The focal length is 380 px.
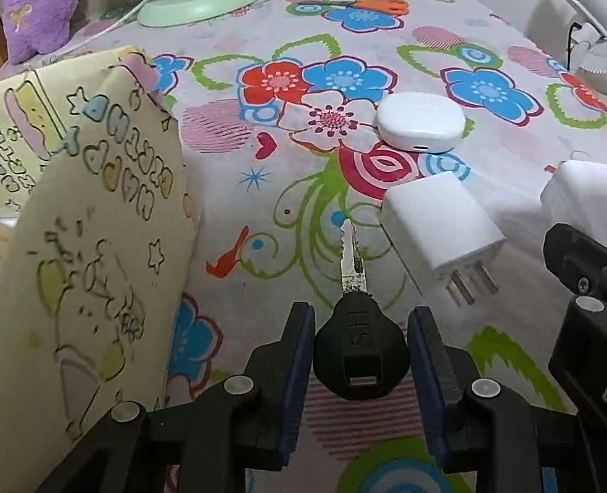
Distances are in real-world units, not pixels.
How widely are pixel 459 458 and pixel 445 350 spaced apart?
32 mm

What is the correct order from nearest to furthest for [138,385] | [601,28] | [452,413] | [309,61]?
[452,413], [138,385], [309,61], [601,28]

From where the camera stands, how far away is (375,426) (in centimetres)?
13.1

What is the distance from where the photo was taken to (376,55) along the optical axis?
28.5cm

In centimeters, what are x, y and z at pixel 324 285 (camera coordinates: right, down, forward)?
(0.9, 1.7, 16.8)

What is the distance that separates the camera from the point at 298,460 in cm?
12.6

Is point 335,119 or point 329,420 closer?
point 329,420

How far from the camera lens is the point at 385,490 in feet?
0.380

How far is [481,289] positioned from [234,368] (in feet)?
0.372

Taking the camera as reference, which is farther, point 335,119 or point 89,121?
point 335,119

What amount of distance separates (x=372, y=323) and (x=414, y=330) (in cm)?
2.2

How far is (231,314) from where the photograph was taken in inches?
6.41

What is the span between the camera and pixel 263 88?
0.262 m

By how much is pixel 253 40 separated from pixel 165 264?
26.4 cm

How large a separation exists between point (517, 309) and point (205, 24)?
39.9 centimetres

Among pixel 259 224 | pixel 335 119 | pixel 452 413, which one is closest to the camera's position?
pixel 452 413

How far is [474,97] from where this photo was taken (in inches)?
9.62

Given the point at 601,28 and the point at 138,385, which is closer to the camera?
the point at 138,385

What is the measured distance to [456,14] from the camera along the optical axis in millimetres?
347

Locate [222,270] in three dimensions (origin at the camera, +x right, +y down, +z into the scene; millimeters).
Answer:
(-38, 11, 176)

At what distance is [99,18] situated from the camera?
0.434m

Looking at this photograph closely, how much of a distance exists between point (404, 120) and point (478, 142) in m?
0.053

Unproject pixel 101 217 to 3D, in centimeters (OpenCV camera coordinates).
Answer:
(-5.9, -0.7, 9.9)
